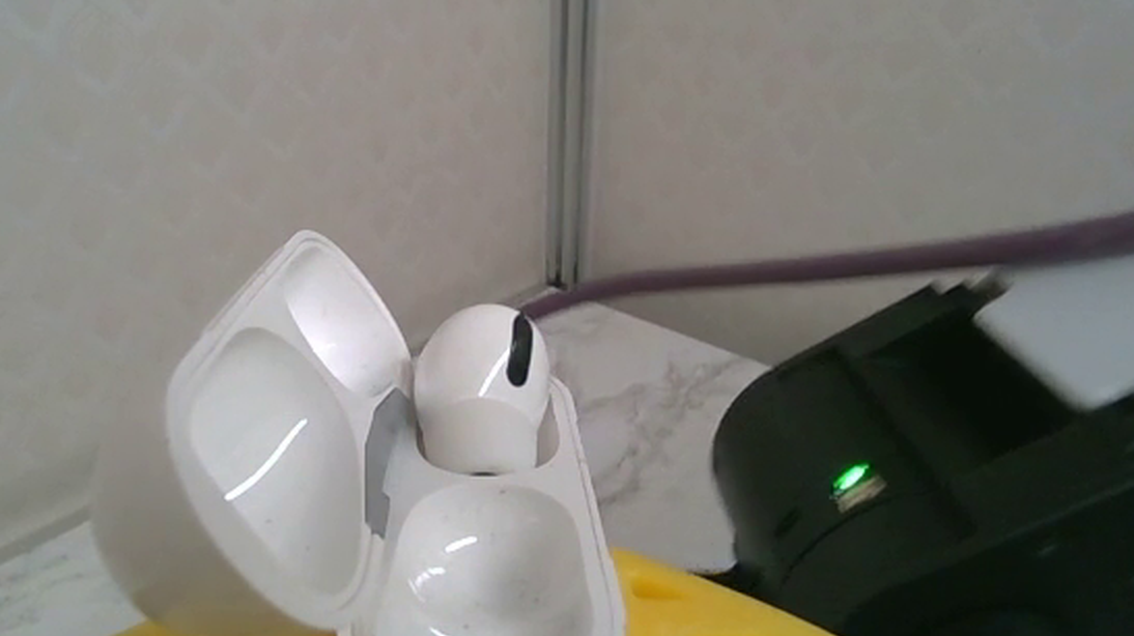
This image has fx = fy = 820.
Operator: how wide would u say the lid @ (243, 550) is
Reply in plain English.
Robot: Just about 2.2 cm.
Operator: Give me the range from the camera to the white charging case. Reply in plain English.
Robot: About 6.3 cm.
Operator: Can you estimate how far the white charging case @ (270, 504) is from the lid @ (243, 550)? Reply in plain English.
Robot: About 0.6 cm apart.
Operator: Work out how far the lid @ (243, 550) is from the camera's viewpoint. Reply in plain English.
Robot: 5.7 cm.
